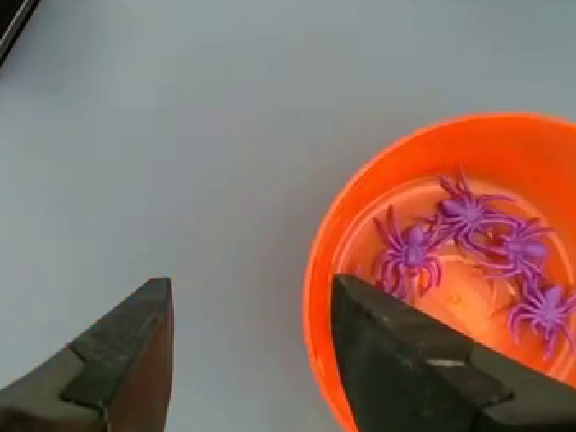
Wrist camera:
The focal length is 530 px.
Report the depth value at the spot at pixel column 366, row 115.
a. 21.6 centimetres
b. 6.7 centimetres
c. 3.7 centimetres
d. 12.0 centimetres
a.
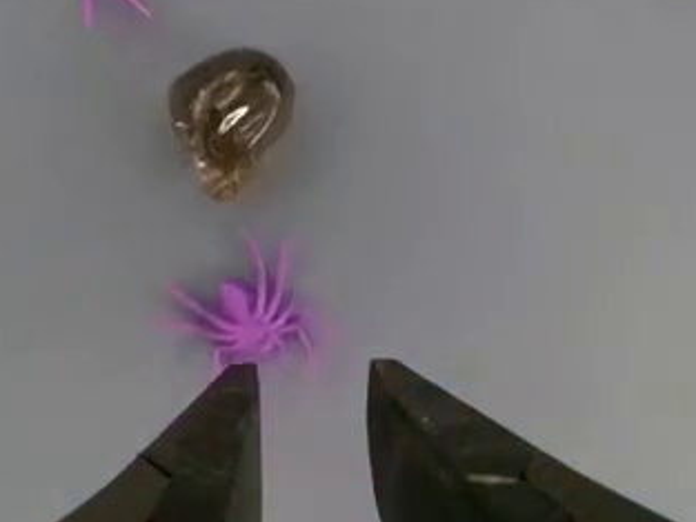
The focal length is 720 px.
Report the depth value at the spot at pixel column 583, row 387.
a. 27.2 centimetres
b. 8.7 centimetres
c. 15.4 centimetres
c.
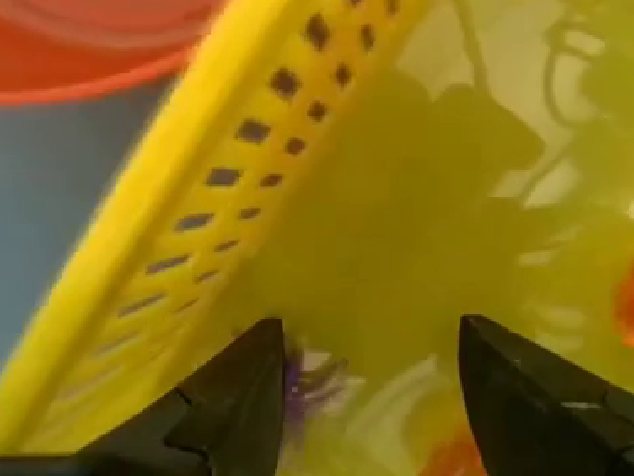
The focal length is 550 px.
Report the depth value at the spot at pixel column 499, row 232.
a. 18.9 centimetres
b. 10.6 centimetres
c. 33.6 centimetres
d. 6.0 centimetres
b.
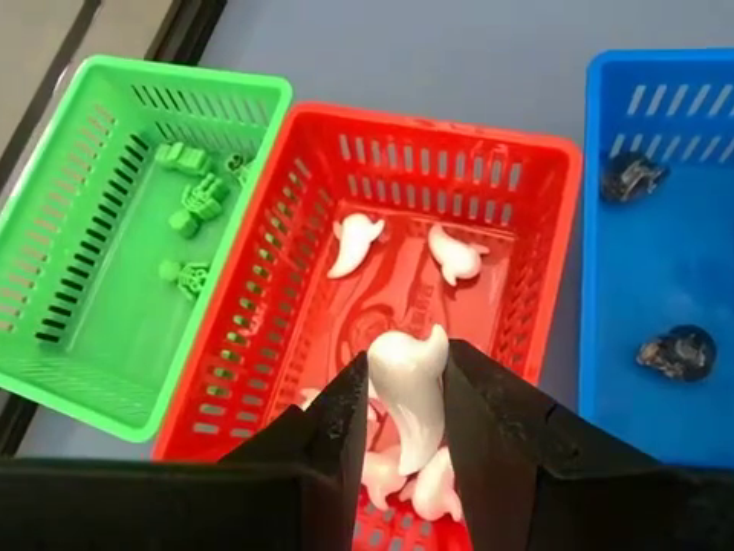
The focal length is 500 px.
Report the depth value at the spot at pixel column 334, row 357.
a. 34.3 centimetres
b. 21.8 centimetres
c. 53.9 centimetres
b.
